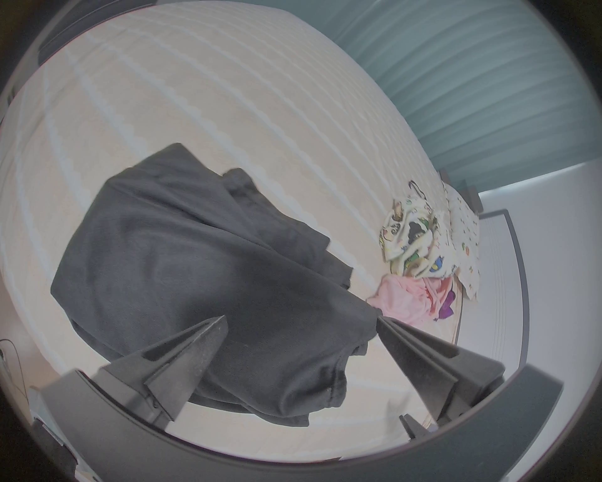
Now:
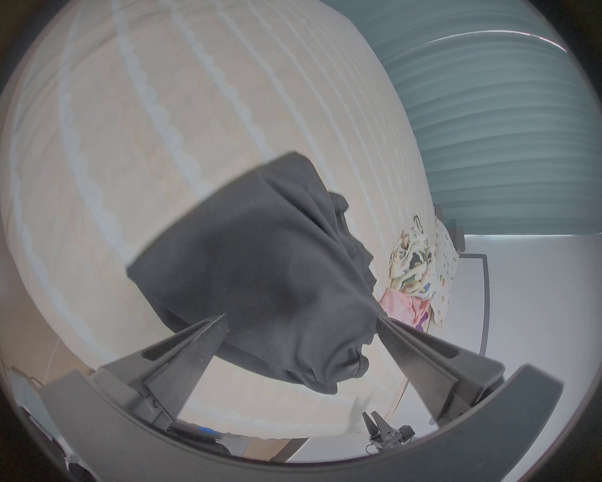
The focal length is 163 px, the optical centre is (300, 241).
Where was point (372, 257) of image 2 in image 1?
[327, 239]
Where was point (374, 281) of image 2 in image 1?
[348, 270]
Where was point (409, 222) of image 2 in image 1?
[402, 190]
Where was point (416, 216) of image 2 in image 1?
[411, 182]
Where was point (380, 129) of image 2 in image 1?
[330, 95]
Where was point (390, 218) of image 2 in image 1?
[366, 187]
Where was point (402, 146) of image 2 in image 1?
[372, 110]
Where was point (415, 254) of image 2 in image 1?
[413, 224]
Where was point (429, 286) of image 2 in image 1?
[442, 260]
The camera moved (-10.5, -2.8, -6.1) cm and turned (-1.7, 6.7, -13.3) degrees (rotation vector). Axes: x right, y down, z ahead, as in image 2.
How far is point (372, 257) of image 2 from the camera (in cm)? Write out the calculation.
Match in image 1: (327, 239)
Lens distortion: small
Without the rotation = (327, 239) rotated by (1.7, -6.7, 13.3) degrees = (308, 238)
Parallax in x = 308 − 372 = -64 px
Pixels from centre = 308 − 300 = 8 px
Depth = (focal length × move right − pixels from centre × move ahead) ÷ parallax = (163 × (-10.5) − 8 × (-6.1)) ÷ (-64) = (-1711.5 − (-48.8)) ÷ (-64) = -1662.7 ÷ (-64) = 26.0 cm
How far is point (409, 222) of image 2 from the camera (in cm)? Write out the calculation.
Match in image 1: (402, 190)
Lens distortion: too large to triangulate
Depth ≈ 49.0 cm
